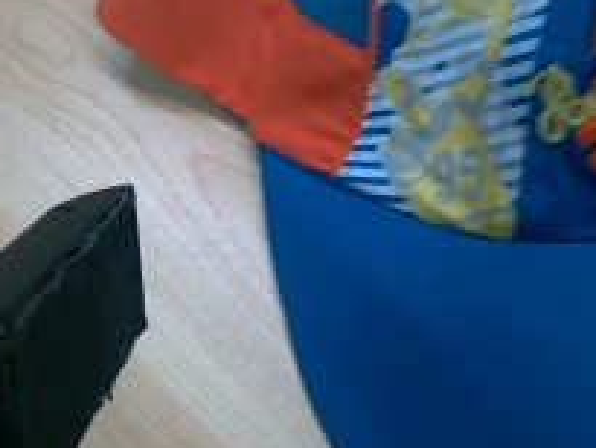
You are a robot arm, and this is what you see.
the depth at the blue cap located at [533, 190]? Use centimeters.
12.8 cm
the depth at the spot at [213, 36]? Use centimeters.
17.3 cm
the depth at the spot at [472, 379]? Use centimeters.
13.8 cm
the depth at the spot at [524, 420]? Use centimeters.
13.5 cm
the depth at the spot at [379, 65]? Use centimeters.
14.2 cm
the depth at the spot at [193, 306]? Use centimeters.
16.3 cm
